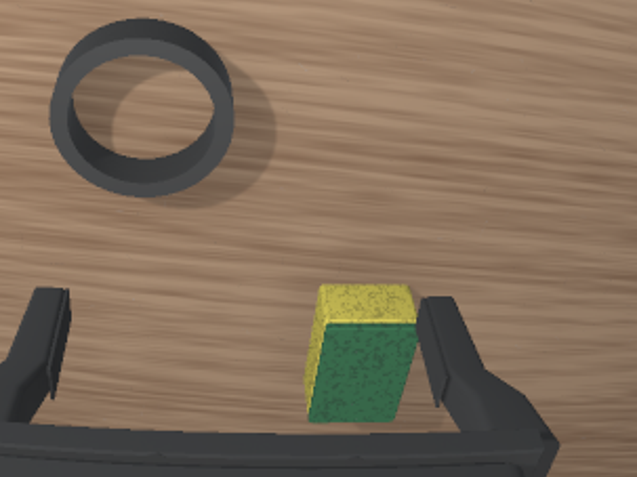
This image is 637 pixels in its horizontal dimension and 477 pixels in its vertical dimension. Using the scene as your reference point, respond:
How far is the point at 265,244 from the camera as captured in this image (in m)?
0.505

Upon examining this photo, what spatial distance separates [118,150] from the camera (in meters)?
0.451

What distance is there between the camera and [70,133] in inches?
16.33

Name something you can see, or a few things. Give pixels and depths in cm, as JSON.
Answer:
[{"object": "sponge", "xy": [360, 354], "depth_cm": 51.5}]

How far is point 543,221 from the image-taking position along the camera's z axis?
520 millimetres

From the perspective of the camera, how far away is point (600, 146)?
1.601ft

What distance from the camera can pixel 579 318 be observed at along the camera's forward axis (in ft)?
1.906

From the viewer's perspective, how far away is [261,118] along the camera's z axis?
44.9 cm

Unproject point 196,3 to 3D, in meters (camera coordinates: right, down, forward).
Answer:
(-0.059, -0.116, 0.402)

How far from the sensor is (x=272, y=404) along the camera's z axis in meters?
0.600
